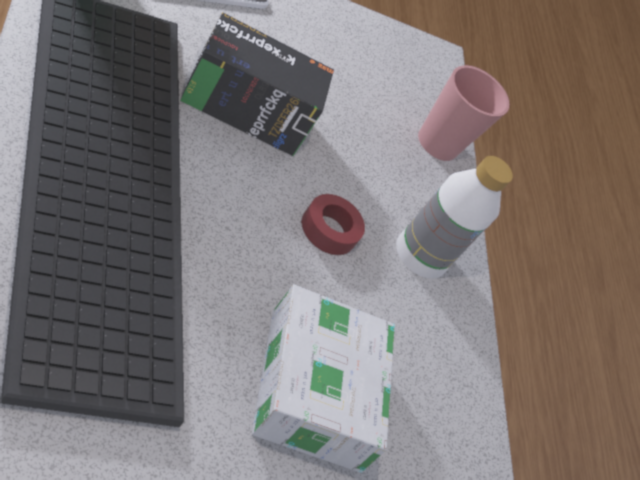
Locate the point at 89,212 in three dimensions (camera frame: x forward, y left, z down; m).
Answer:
(0.825, 0.183, -0.022)

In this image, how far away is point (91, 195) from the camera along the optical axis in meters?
0.836

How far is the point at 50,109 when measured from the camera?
2.857ft

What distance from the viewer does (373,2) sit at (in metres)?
2.475

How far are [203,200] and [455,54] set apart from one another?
1.496ft

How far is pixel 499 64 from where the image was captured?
2.567 m

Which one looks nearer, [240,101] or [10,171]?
[10,171]

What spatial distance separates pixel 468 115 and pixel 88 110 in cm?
37.8

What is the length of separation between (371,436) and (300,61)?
0.376 meters

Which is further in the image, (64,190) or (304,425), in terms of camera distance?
(64,190)

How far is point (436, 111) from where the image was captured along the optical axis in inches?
42.14

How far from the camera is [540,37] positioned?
107.79 inches

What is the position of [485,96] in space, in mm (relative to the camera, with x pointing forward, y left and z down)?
(1090, -174, -150)

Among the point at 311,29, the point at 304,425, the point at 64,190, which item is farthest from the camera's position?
the point at 311,29

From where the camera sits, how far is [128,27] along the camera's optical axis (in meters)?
0.975

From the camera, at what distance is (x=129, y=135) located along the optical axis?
89.4 cm

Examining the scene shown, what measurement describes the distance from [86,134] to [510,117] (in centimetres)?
171.2
